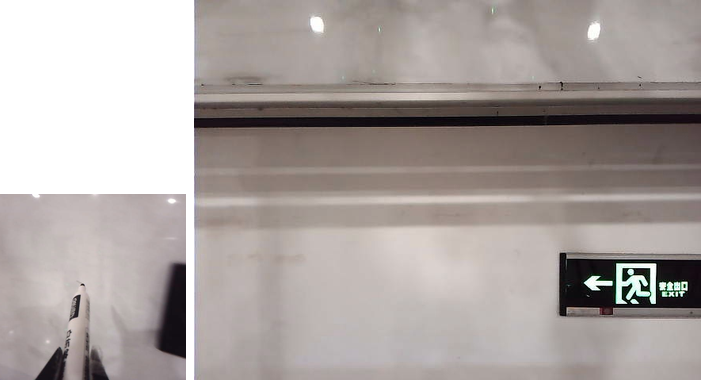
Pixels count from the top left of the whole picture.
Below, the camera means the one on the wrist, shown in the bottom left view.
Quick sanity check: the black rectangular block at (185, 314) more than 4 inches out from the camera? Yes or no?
Yes
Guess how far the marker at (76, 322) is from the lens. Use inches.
4.6 inches
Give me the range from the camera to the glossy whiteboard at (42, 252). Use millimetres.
326 millimetres
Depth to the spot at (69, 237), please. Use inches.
11.8 inches
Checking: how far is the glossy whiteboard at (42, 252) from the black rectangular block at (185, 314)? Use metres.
0.255 metres
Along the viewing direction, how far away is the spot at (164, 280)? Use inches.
10.1 inches
